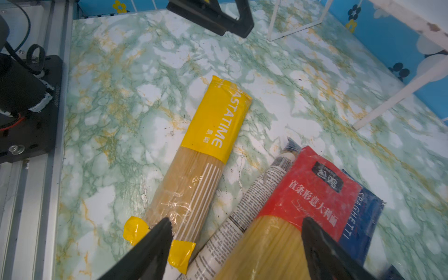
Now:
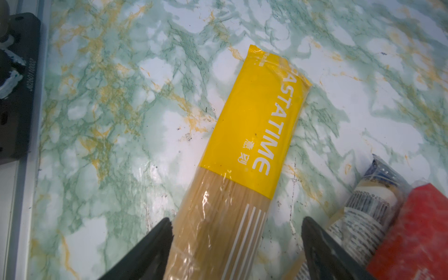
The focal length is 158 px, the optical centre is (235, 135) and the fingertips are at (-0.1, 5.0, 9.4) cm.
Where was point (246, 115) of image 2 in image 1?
[208, 116]
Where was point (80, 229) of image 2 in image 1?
[95, 194]
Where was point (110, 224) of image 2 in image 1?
[117, 190]
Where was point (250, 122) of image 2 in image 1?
[210, 119]
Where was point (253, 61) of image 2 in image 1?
[214, 85]
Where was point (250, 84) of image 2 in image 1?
[211, 98]
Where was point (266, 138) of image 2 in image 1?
[220, 128]
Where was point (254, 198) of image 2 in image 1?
[212, 160]
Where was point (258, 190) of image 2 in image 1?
[214, 155]
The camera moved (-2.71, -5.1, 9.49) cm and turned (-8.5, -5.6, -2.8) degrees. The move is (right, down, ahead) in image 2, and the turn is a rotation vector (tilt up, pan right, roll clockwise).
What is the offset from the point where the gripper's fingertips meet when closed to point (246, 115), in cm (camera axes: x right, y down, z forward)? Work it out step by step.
Match in image 1: (208, 116)
Lens distortion: small
Corrected for the turn = (208, 116) rotated by (8.5, 5.6, 2.8) degrees = (225, 91)
Disparity in y = 91 - 115 = -24 px
Pixels from centre = 91 - 135 = -44 px
Depth = (focal length * move down - pixels from centre * move ahead) / disparity = (158 * (-5.1) - (-44) * 9.49) / (-24) = (-805.8 - (-417.56)) / (-24) = -388.24 / (-24) = 16.2 cm
Right of the camera ~ 1.1 cm
Down from the camera ~ -1.9 cm
From the fingertips = (right, down, depth) - fingertips = (1.1, -1.9, 16.2) - (-0.1, 5.0, 9.4) = (1.2, -6.9, 6.8) cm
Between the fingers? no
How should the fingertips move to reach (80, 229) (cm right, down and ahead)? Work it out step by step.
Match in image 1: (95, 194)
Lens distortion: small
Corrected for the turn = (95, 194) rotated by (8.5, 5.6, 2.8) degrees = (123, 160)
Disparity in y = 160 - 229 = -69 px
Pixels from centre = 160 - 135 = 25 px
Depth = (focal length * move down - pixels from centre * move ahead) / disparity = (158 * (-5.1) - 25 * 9.49) / (-69) = (-805.8 - 237.25) / (-69) = -1043.05 / (-69) = 15.1 cm
Right of the camera ~ -15.0 cm
Down from the camera ~ 8.5 cm
From the fingertips = (right, down, depth) - fingertips = (-15.0, 8.5, 15.1) - (-0.1, 5.0, 9.4) = (-14.9, 3.5, 5.7) cm
Between the fingers? no
